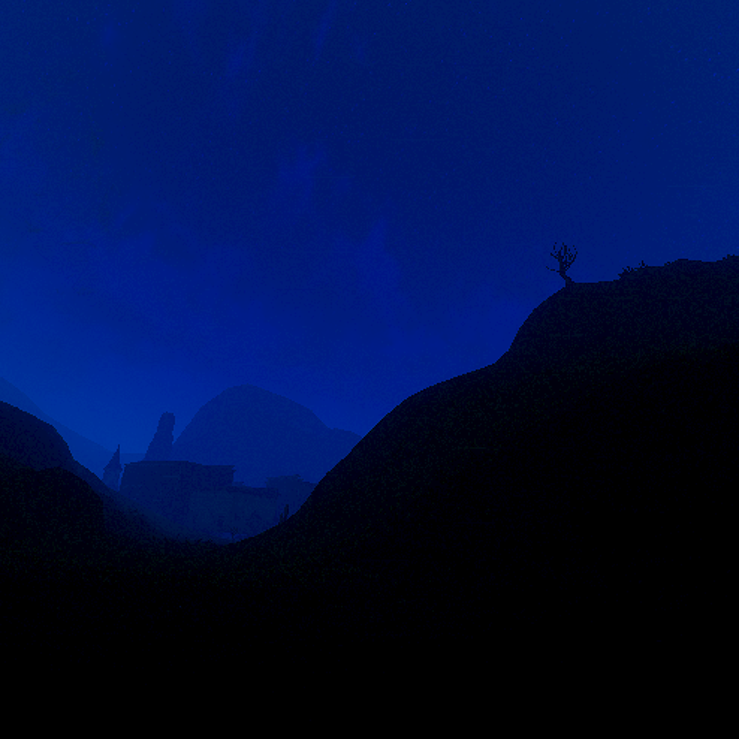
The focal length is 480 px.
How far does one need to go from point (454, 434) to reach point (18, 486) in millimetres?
20045

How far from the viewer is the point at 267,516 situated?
262ft

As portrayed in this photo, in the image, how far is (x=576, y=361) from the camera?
24468 millimetres

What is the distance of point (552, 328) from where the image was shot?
34202 mm

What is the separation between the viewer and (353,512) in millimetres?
21847

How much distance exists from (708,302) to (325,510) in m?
26.3

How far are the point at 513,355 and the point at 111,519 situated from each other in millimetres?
31236

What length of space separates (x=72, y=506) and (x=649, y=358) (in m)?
27.1

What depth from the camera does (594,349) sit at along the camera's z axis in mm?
27892

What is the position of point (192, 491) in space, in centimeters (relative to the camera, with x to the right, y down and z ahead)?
(-2964, 2033, 7917)

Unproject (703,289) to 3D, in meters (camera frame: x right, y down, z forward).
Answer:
(21.60, -5.20, 31.88)

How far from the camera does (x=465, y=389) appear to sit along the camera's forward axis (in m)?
27.4

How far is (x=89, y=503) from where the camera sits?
24170mm

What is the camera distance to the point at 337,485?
86.0 ft

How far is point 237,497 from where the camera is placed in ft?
245

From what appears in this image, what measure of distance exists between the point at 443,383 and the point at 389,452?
8.10 meters

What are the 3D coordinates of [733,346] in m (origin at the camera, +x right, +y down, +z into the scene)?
(10.81, -0.70, 14.73)
